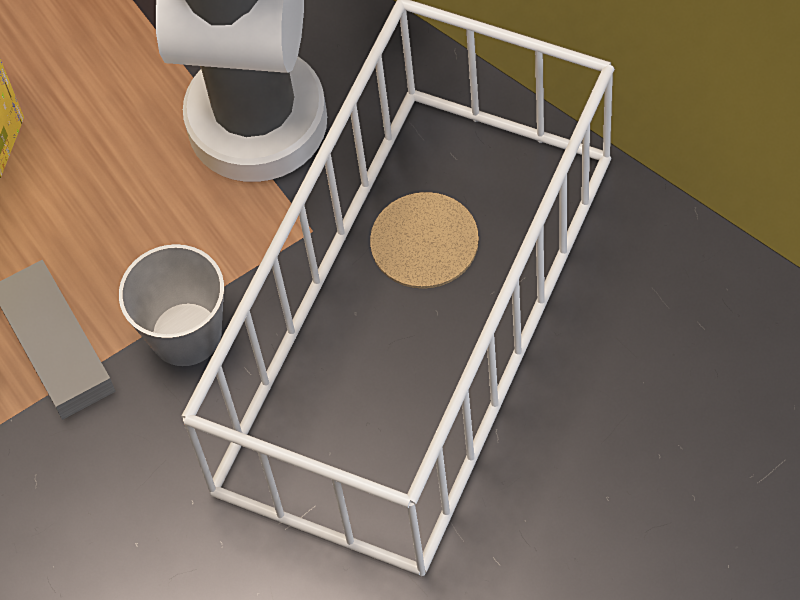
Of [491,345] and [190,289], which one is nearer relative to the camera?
[491,345]

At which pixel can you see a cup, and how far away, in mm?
(175, 302), 1782 mm

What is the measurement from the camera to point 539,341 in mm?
1751

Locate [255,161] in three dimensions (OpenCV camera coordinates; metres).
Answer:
(-0.122, -0.117, 1.813)

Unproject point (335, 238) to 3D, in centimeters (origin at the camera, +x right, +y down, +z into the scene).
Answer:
(-5.4, -5.1, 179.9)

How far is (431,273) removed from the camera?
178.3cm

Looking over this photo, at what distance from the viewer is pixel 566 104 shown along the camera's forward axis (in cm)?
272.9

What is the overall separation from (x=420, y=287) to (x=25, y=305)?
0.326 m

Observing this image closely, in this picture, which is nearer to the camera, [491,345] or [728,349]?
[491,345]

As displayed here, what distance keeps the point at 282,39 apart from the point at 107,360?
1.007 feet

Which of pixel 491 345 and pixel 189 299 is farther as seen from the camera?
pixel 189 299

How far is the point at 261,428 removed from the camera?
68.14 inches

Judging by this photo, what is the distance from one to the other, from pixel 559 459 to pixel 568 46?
116.6 centimetres

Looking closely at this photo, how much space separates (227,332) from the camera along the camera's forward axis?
1.612 m

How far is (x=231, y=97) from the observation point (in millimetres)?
1772

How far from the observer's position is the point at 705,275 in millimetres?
1769

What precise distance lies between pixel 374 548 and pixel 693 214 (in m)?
0.397

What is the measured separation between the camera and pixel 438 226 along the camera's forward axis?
180.4cm
